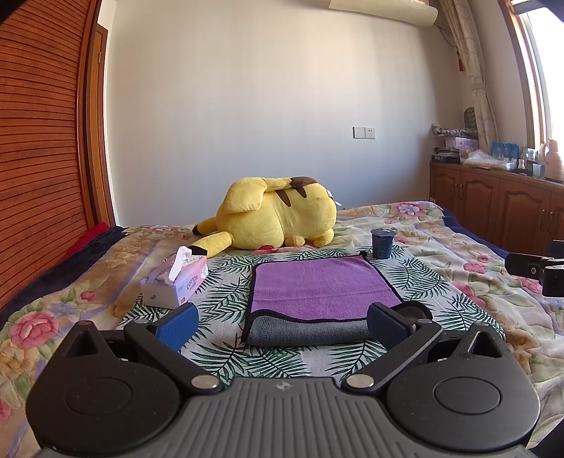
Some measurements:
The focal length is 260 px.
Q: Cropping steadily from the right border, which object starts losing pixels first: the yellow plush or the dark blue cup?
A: the dark blue cup
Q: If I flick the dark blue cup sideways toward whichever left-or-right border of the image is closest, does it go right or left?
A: right
